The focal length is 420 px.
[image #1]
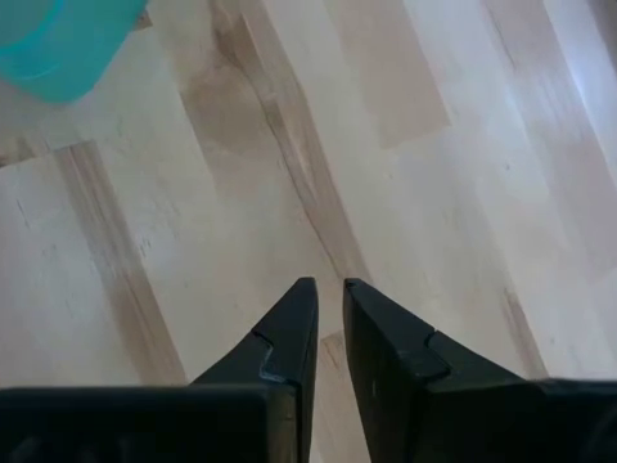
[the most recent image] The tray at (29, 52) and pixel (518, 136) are 23.5 centimeters apart.
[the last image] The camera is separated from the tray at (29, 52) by 12.9 centimeters.
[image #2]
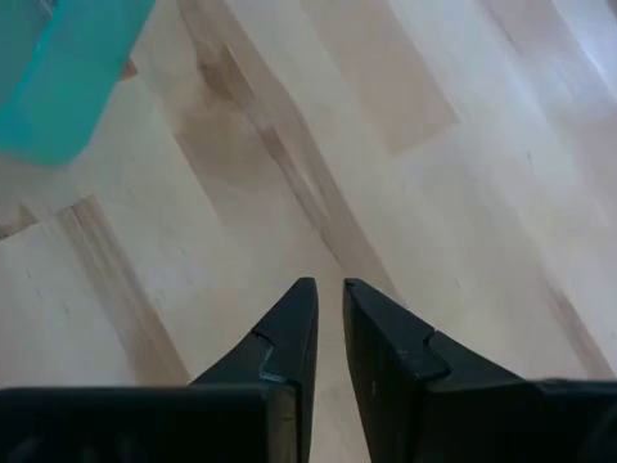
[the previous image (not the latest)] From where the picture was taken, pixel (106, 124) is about 19.3 centimeters away.
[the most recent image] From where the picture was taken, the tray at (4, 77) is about 18.8 centimeters away.
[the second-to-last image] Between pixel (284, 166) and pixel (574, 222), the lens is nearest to pixel (284, 166).
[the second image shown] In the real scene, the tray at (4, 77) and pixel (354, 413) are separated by 22.2 centimeters, point to point.
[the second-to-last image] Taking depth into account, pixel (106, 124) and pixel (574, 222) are 25.6 centimeters apart.
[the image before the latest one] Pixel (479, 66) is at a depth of 23.8 centimeters.
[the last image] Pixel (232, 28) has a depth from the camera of 20.8 centimeters.
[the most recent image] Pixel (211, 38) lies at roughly 20.5 centimeters from the camera.
